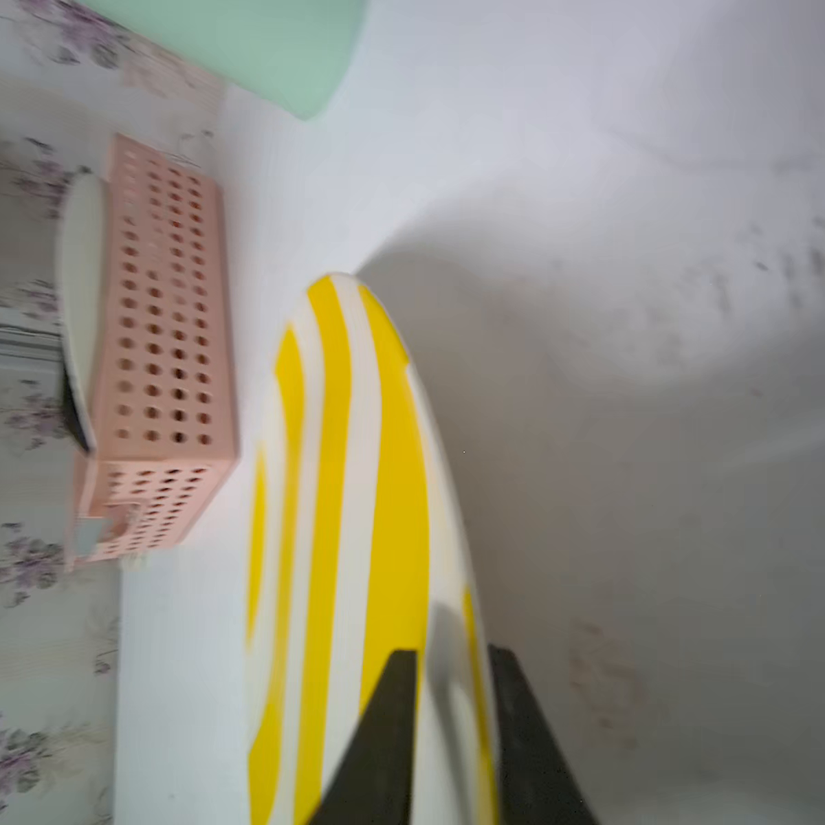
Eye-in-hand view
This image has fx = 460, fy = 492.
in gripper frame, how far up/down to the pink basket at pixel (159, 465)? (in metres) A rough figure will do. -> down: 0.07 m
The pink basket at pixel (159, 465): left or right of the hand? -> left
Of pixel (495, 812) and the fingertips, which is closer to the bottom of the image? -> pixel (495, 812)
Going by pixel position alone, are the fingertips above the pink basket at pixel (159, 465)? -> no
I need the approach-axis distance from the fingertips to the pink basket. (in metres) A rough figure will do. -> 0.18 m
